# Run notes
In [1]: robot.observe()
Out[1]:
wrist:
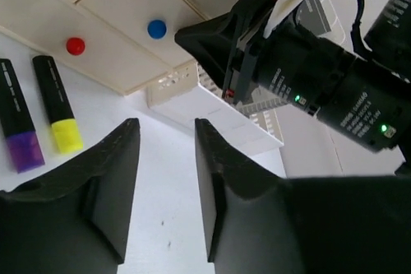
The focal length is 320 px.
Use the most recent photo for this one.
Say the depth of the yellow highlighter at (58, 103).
The yellow highlighter at (58, 103) sits 12.6in from the camera.
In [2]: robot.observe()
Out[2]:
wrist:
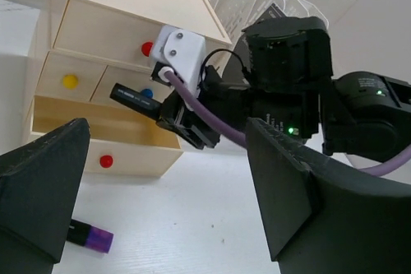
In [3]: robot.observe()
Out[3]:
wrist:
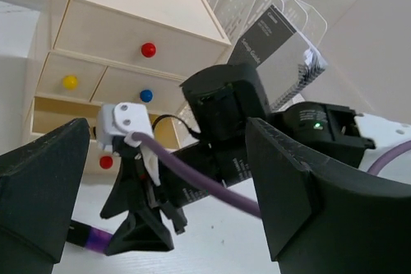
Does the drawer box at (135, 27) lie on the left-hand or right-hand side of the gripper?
For alignment with the drawer box at (135, 27), the direction of travel is left.
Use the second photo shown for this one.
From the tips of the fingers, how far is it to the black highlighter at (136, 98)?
The black highlighter at (136, 98) is located 9.0in from the end effector's fingertips.
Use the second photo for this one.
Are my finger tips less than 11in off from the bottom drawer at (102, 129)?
no
